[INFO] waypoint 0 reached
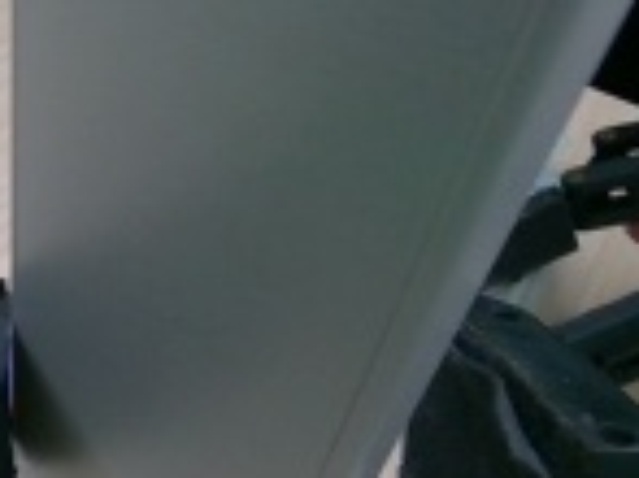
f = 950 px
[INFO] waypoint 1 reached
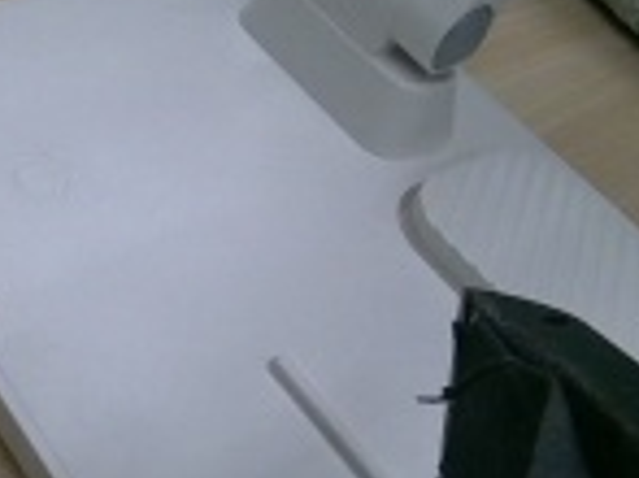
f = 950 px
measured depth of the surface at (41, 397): 12.5cm
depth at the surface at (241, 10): 19.7cm
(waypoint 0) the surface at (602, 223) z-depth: 32.9cm
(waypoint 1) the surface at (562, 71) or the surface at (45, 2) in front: the surface at (45, 2)
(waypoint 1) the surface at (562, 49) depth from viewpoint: 26.5cm
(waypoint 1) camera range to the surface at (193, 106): 17.5cm
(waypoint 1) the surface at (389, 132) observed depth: 18.5cm
